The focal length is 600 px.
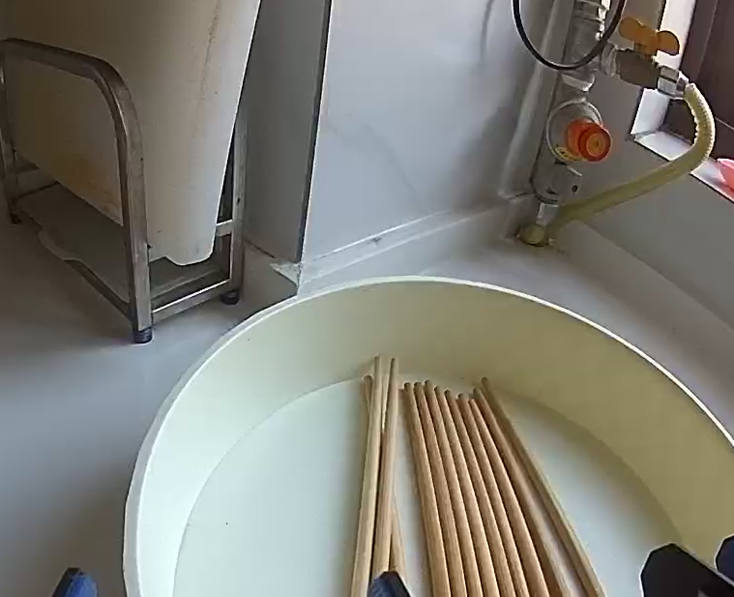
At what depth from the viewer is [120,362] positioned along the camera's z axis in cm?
33.0

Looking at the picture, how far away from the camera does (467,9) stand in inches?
14.80

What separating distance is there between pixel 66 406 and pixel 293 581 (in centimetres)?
16.9

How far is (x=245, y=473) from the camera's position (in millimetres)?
251

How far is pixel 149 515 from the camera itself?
17.1 centimetres

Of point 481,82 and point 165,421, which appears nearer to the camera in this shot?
point 165,421

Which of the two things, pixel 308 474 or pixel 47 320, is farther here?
pixel 47 320

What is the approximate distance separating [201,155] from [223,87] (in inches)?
1.39

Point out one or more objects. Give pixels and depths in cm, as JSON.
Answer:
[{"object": "white cutting board", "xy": [187, 74], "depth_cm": 25.7}, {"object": "basin", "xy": [666, 402], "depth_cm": 29.3}]

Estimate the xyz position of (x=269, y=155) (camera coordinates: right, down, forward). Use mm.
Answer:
(-55, -87, 346)

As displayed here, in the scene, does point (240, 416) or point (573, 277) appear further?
point (573, 277)

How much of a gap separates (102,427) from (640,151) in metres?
0.503

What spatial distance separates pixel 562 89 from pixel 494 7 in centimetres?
11.5

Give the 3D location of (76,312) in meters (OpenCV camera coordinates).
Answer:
(-0.191, 0.004, 0.362)

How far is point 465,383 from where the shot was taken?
33.2 cm

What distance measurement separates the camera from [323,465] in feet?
0.872

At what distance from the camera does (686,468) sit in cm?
28.3

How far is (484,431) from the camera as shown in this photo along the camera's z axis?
0.991 feet
